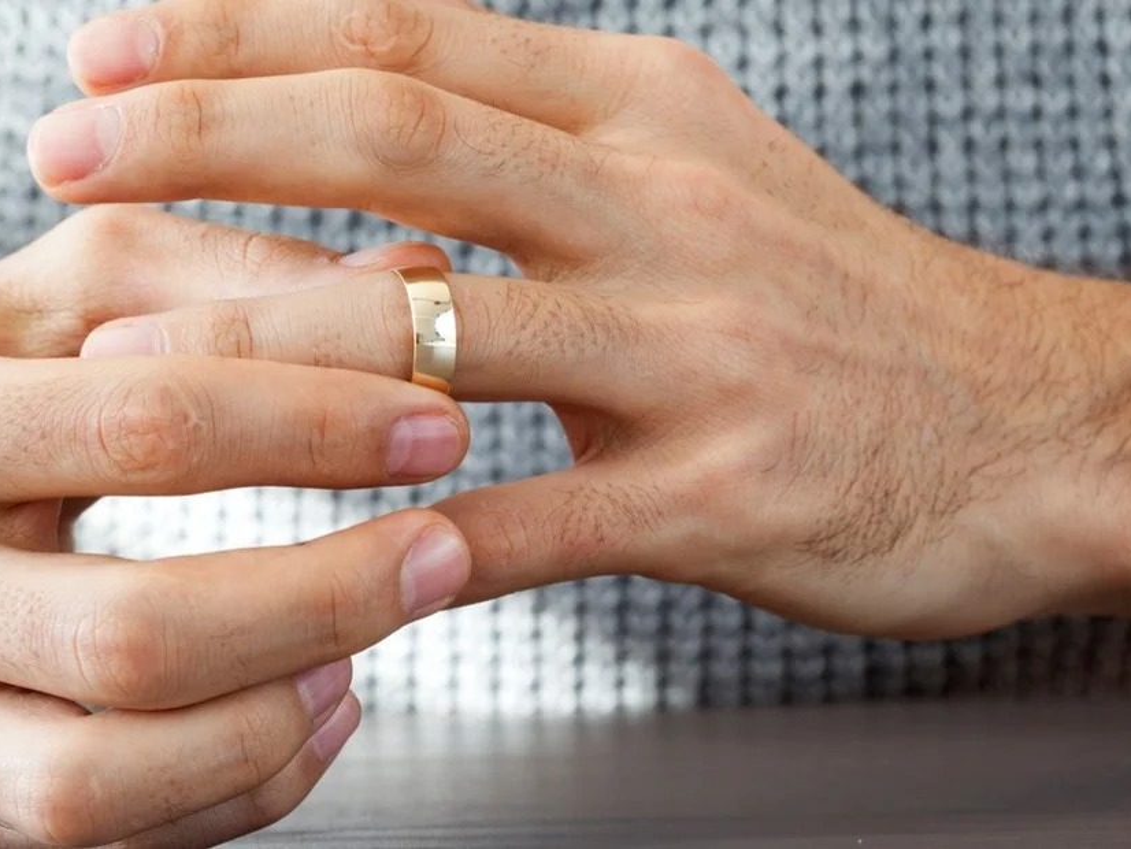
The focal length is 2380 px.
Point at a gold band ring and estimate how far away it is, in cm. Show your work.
Position in the image: (431, 327)
Edge pixels: (423, 269), (441, 390)
Size in the image = sqrt((441 - 423)^2 + (390 - 269)^2) = 122 px
Real size: about 2.1 cm
Depth = focal length * real size / size in the image = 2380 * 2.1 / 122 = 41.0 cm
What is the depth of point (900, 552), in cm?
46.9
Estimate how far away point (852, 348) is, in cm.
46.1
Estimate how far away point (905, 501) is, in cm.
46.5
